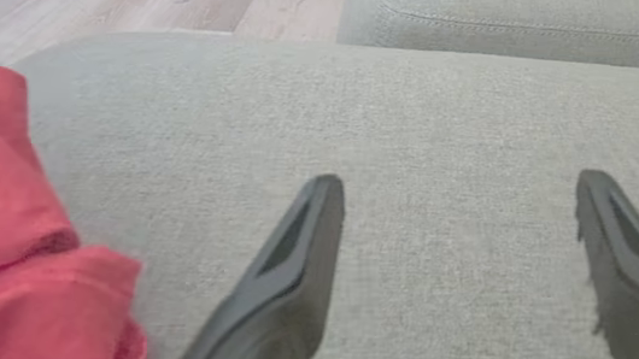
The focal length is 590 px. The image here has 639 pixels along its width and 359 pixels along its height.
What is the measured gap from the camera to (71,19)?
1.34m

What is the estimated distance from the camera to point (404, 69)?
39.7cm

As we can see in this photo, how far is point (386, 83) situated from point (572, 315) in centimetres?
20.2

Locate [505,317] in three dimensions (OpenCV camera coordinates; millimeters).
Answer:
(71, 54, 220)

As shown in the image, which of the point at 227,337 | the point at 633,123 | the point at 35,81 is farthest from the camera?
the point at 35,81

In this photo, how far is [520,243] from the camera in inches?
9.75

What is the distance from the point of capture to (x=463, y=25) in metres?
0.56

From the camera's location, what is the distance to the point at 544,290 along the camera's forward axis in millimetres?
228

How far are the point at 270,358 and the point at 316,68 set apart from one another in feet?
1.11

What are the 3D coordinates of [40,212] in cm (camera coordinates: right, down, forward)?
(-8.1, 0.9, 19.6)

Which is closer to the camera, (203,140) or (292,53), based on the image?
(203,140)

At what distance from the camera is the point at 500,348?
0.21 meters

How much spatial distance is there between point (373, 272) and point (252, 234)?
0.06 m

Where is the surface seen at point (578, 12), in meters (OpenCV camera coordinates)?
(0.263, -0.172, 0.558)

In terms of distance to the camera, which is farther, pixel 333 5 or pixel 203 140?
pixel 333 5

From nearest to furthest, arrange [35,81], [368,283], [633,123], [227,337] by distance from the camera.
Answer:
[227,337]
[368,283]
[633,123]
[35,81]

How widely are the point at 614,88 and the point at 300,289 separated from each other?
0.36m

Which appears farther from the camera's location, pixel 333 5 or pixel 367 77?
pixel 333 5

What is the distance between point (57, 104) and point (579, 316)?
0.31 m

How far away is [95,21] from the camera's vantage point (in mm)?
1334

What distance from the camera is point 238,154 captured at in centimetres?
31.4

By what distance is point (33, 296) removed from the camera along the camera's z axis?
18.2cm

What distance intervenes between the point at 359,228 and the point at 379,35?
14.70 inches
